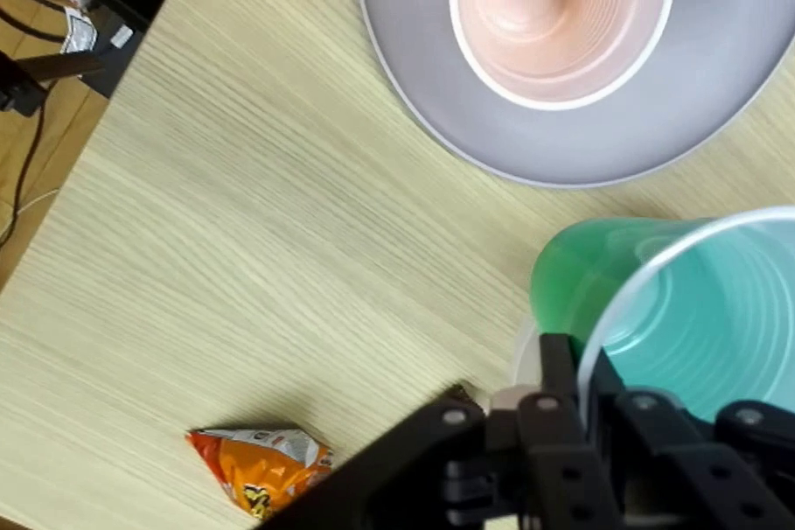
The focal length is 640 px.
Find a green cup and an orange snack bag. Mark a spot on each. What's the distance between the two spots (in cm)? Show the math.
Green cup: at (764, 304), depth ≈ 19.4 cm
Orange snack bag: at (267, 464), depth ≈ 45.7 cm
Offset in the image plane ≈ 25.0 cm
Depth offset = 45.7 - 19.4 = 26.3 cm
Total distance = √(offset in the image plane² + depth offset²) = √(25.0² + 26.3²) = 36.3 cm
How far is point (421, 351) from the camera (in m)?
0.478
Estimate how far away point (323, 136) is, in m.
0.403
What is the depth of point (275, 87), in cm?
38.9
